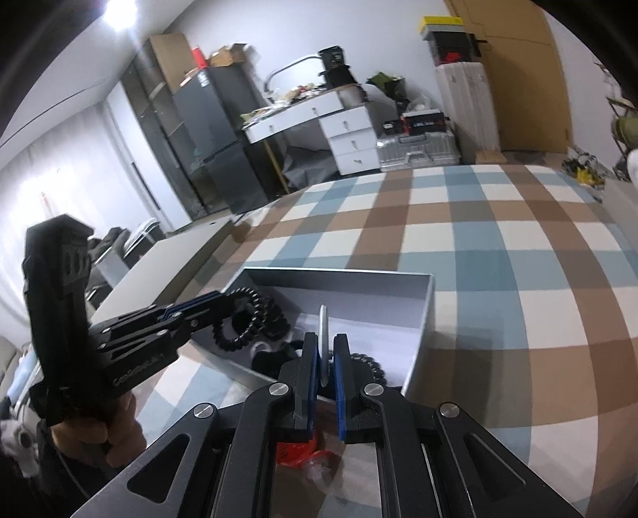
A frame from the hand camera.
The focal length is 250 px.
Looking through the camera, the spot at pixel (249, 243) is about 45.5 cm away.
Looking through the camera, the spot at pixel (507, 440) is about 9.8 cm away.
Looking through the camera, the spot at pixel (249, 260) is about 39.9 cm away.
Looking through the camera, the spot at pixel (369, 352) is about 19.3 cm away.
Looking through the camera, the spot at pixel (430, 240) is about 27.7 cm away.
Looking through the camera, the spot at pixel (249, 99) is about 173.3 cm away.
